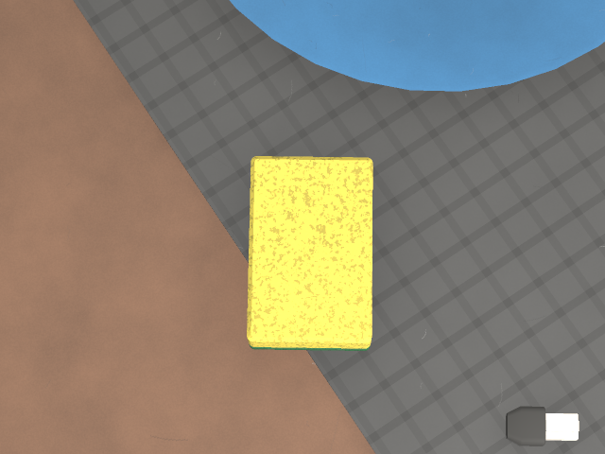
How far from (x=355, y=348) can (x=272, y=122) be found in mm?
118

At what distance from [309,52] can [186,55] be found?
2.51 inches

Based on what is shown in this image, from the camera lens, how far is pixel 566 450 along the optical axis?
0.74m

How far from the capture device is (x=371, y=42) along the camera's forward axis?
0.77m

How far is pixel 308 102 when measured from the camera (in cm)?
78.2

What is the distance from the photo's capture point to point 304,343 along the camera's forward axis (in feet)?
2.41

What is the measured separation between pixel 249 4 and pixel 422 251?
0.14 metres

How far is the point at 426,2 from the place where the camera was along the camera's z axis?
78.6cm

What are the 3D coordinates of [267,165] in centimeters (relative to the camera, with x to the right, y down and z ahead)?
(-1.6, -2.8, 74.8)

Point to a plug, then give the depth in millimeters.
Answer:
[540, 427], 734 millimeters

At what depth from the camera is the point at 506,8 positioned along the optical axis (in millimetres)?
782

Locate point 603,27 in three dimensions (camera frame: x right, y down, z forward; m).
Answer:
(0.143, -0.095, 0.768)

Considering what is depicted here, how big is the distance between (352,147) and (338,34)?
2.13 inches

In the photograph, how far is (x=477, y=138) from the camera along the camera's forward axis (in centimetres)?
77.7

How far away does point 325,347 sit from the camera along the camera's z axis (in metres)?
0.74
